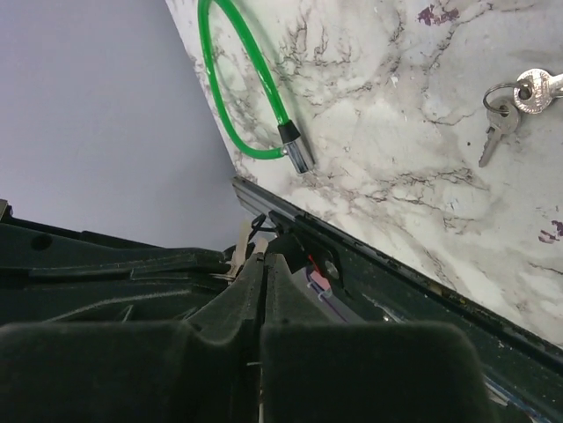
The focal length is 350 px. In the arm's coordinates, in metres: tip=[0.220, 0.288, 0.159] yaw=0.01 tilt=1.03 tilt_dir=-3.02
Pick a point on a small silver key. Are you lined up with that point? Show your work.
Small silver key: at (503, 123)
Spot straight below the gripper: (490, 136)
Offset right in the image ≈ 0.003 m
Offset up in the image ≈ 0.011 m
Image right, in the arm's axes = (cos(yaw), sin(yaw)) = (cos(0.01), sin(0.01)) = (1.000, 0.010)
Image up, in the arm's axes = (-sin(yaw), cos(yaw)) = (-0.010, 1.000)
Move = offset right × image right + offset up × image up = 0.003 × (1.000, 0.010) + 0.011 × (-0.010, 1.000) = (0.003, 0.011) m
Target = tip + move = (0.220, 0.288) + (0.003, 0.011) = (0.223, 0.299) m
Distance to move = √(0.003² + 0.011²) = 0.011 m
Lined up (within 0.02 m)? 0.011 < 0.02, so yes
